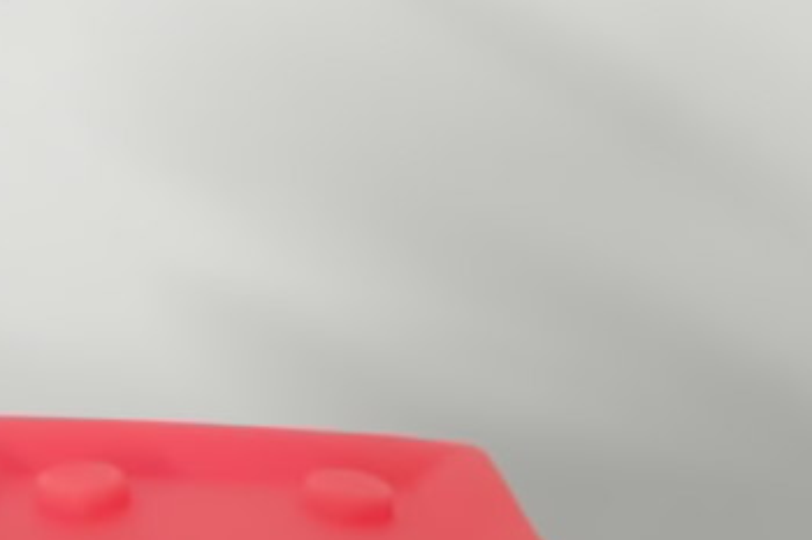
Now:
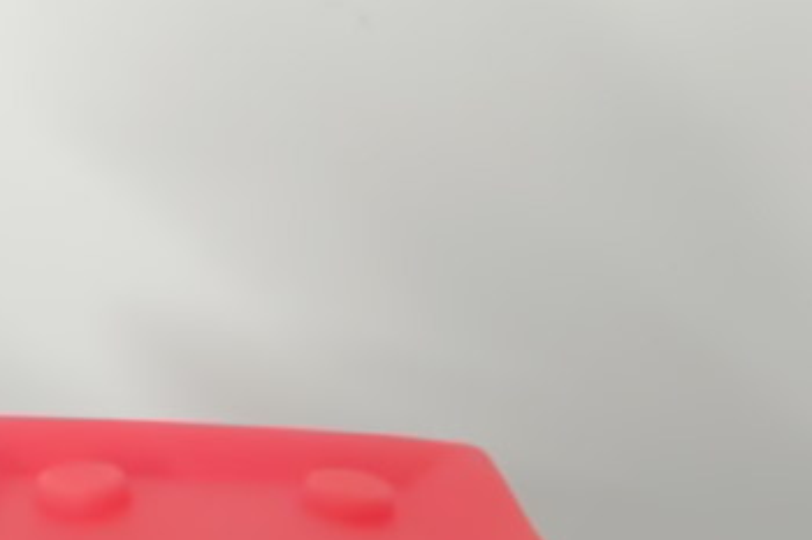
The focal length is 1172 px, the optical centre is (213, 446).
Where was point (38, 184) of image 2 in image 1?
out of view
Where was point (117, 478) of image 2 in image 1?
moved
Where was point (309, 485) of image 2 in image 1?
moved
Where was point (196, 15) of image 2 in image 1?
out of view
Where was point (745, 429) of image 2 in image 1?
out of view
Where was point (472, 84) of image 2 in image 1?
out of view
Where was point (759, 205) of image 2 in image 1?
out of view
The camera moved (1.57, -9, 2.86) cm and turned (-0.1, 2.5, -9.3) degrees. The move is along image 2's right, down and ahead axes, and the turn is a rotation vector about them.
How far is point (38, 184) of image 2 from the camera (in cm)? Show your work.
In image 1: out of view, so can't triangulate
Estimated depth ≈ 17.8 cm
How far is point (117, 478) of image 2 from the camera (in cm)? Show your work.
In image 1: it moved, so can't triangulate
Estimated depth ≈ 9.1 cm
